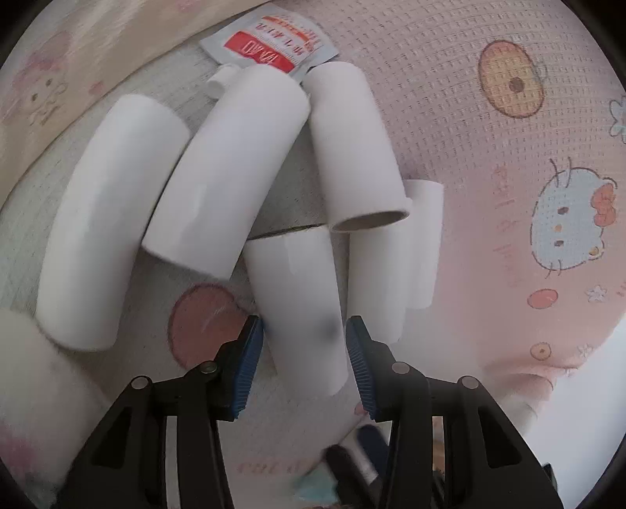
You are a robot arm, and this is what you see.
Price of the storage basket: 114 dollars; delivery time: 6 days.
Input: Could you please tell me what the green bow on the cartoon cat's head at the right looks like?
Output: The bow is actually red or pinkish, not green.
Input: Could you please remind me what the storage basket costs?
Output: The storage basket costs 114 dollars.
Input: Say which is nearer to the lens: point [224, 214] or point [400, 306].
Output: point [224, 214]
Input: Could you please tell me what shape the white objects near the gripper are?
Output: They are cylindrical.
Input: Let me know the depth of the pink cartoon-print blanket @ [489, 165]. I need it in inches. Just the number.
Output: 6.2
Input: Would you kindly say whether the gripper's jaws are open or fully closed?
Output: The gripper's jaws are open, with a gap between them.
